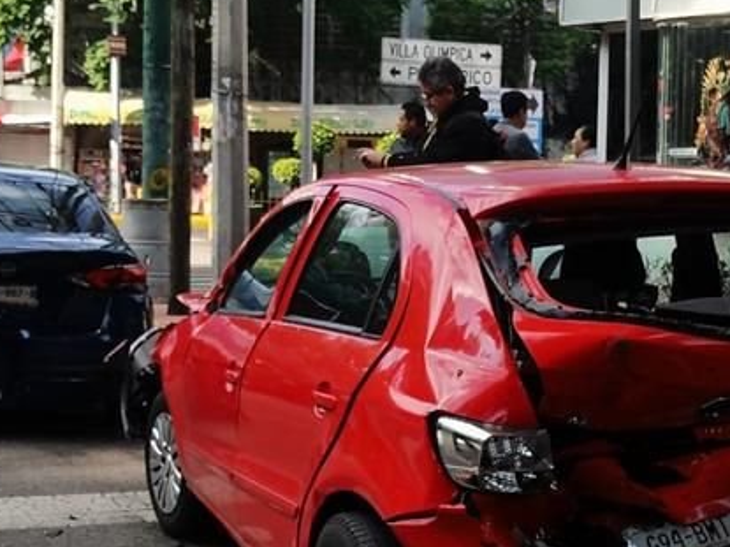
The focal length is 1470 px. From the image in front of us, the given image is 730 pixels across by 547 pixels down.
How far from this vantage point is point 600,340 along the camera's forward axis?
144 inches

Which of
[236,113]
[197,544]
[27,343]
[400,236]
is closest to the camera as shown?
[400,236]

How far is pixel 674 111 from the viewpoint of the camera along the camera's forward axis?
41.0ft

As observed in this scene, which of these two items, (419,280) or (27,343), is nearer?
(419,280)

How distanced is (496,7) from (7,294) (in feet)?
144

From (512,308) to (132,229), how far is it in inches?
432

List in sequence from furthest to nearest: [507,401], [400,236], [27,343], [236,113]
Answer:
[236,113] → [27,343] → [400,236] → [507,401]

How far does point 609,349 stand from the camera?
3.65 metres

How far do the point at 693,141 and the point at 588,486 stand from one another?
911 centimetres

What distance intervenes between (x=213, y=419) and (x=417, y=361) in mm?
1608

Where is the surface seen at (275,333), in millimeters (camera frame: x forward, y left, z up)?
(4871, 296, -199)

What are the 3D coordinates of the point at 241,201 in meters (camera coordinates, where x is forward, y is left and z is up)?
(13.05, 1.08, 0.63)

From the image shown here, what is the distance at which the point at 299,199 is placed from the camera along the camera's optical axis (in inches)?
206

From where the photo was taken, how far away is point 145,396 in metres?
6.88

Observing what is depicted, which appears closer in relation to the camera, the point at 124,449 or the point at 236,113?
the point at 124,449

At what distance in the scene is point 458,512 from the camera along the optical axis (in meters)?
3.62

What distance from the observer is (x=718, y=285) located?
4454mm

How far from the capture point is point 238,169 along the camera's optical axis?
1300cm

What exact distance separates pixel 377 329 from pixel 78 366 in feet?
14.7

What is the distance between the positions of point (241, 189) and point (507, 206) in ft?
29.9

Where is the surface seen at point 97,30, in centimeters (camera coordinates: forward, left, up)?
(4667, 835, 758)

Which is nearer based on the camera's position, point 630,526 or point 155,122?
point 630,526

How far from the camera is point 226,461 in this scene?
5.16 meters
